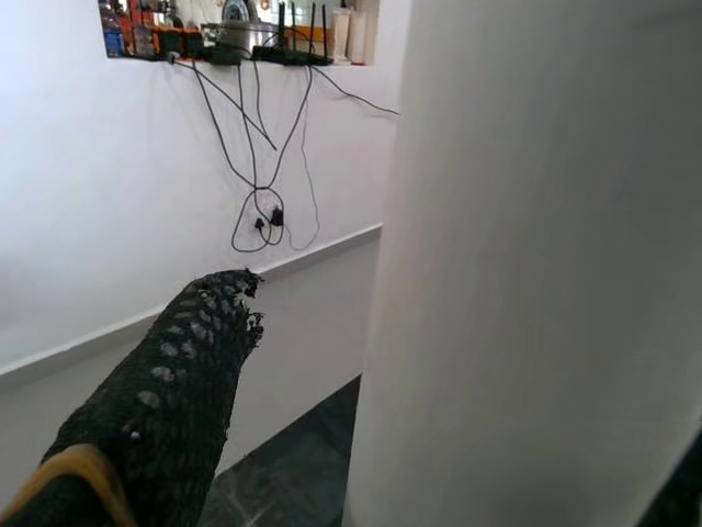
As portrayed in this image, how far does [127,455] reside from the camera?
0.204 ft

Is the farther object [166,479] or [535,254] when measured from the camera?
[166,479]

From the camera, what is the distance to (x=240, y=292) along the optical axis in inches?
3.60

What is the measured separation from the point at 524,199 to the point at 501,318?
0.010m

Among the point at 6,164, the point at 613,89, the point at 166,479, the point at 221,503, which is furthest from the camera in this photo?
the point at 6,164

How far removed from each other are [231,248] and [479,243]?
149.3cm

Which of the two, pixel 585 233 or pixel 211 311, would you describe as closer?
pixel 585 233

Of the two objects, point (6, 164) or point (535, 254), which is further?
point (6, 164)

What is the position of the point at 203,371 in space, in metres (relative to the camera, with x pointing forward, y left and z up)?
(0.073, 0.025, -0.019)

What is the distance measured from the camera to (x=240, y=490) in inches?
10.64

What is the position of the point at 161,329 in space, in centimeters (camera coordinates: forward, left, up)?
(7.6, 3.3, -1.2)

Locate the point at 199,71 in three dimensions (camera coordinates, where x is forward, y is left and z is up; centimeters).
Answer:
(115.1, 39.9, 48.4)

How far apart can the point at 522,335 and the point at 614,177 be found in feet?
0.047

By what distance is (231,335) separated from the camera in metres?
0.082

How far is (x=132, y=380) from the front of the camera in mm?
66

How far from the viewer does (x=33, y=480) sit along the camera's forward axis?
0.189ft

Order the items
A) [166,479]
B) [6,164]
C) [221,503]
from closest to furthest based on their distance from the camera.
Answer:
[166,479] → [221,503] → [6,164]

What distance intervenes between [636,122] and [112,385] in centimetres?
7.2

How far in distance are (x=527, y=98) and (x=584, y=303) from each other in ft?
0.054

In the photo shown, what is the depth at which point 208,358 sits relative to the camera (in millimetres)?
75

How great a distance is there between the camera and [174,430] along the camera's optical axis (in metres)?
0.066

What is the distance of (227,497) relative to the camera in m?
0.265

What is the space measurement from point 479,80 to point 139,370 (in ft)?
0.202
